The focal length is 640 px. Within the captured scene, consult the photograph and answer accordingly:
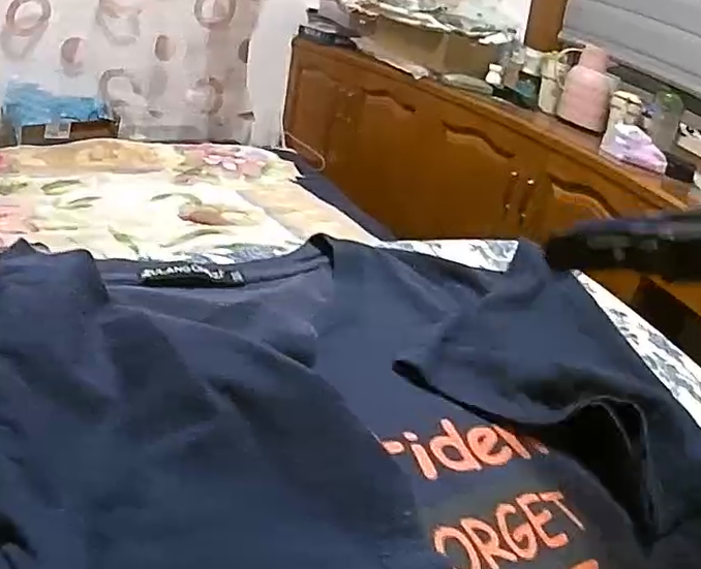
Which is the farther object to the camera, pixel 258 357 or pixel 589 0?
pixel 589 0

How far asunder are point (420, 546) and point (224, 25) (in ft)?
6.74

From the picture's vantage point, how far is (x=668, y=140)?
1.50 m

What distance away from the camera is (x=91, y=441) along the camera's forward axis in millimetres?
196

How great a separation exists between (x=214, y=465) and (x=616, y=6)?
1930 mm

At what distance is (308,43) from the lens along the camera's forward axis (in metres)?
2.12

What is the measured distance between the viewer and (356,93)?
1.98 meters

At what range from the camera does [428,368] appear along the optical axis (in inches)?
12.51

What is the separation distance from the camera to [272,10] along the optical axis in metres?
2.08

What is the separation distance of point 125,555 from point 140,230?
2.934 feet

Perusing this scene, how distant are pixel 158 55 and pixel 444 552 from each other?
1991 millimetres

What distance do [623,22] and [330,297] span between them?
69.00 inches

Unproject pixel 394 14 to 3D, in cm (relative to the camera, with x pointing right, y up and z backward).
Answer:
(16.5, 77.6, -173.4)

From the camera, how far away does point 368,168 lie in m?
1.97

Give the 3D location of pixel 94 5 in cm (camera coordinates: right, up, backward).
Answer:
(-71.5, 89.9, -173.8)

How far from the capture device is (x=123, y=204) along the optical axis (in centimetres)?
109.4

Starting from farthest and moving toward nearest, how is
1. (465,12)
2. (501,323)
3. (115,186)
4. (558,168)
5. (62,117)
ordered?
(465,12)
(62,117)
(558,168)
(115,186)
(501,323)

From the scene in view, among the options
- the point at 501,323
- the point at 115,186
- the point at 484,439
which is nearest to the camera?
the point at 484,439

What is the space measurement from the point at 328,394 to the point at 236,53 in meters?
2.03

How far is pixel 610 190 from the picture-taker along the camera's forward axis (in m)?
1.33

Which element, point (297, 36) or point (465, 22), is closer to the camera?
point (465, 22)

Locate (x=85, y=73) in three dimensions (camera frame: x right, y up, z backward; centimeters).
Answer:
(-77.7, 69.3, -181.2)

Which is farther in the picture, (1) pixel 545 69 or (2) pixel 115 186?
(1) pixel 545 69
